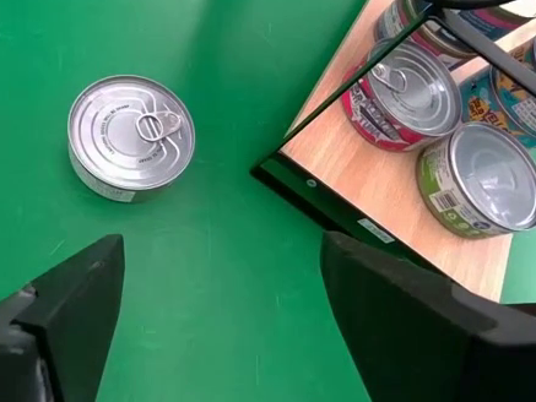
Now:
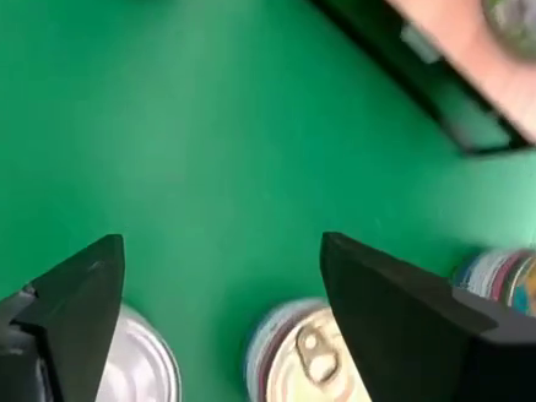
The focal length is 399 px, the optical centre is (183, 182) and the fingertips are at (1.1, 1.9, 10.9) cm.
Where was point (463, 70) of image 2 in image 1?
[416, 250]
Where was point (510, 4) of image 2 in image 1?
[441, 198]
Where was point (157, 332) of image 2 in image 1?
out of view
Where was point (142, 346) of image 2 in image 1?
out of view
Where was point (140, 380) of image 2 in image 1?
out of view
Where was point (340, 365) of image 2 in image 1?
out of view
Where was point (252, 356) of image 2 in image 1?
out of view
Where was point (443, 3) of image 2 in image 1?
[387, 198]
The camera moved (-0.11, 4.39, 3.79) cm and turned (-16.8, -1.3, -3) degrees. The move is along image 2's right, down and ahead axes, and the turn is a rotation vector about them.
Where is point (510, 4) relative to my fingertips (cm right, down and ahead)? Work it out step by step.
Same point in image 1: (441, 198)
Lens distortion: small
Corrected for the turn = (441, 198) rotated by (16.8, 1.3, 3) degrees = (463, 93)
Disparity in y = 93 - 4 = 89 px
Pixels from centre = 93 - 182 = -89 px
Depth = (focal length · move down - pixels from centre · move ahead) / disparity = (399 · 4.39 - (-89) · 3.79) / 89 = (1751.61 - (-337.31)) / 89 = 2088.92 / 89 = 23.5 cm
Right of the camera ≈ 19.6 cm
Down from the camera ≈ -10.7 cm
Offset = (right, down, depth) - fingertips = (19.6, -10.7, 23.5) - (1.1, 1.9, 10.9) = (18.5, -12.6, 12.6) cm
Between the fingers? no
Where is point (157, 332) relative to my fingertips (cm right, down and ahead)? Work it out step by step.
Same point in image 1: out of view, so can't triangulate
Estimated depth ≈ 20.9 cm
Right of the camera = (x - centre x) · depth / focal length = (157 - 183) · 20.9 / 399 = -1.4 cm
Down from the camera = (y - centre y) · depth / focal length = (332 - 182) · 20.9 / 399 = 7.9 cm
Offset = (right, down, depth) - fingertips = (-1.4, 7.9, 20.9) - (1.1, 1.9, 10.9) = (-2.5, 6.0, 10.0) cm
Between the fingers? no
